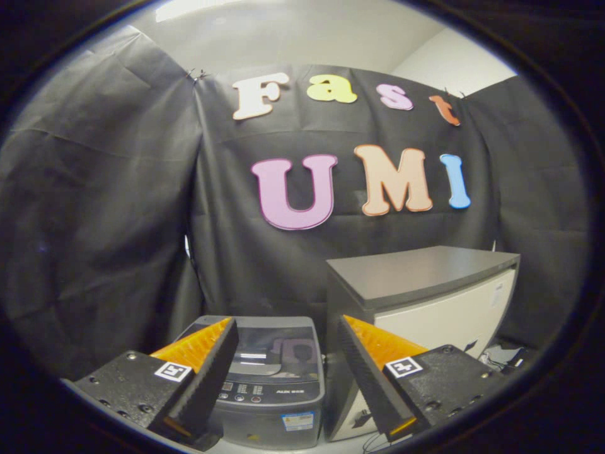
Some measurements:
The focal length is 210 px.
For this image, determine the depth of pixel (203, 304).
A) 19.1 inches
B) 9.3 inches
A
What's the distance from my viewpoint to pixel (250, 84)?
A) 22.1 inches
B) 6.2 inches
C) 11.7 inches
A
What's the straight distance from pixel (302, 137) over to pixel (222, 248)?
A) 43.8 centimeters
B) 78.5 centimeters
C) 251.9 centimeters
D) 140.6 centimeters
A
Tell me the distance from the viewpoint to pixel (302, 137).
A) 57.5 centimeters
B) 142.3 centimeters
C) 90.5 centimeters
A
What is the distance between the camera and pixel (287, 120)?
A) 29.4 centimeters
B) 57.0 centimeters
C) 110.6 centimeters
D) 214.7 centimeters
B
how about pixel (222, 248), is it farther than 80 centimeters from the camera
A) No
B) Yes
A
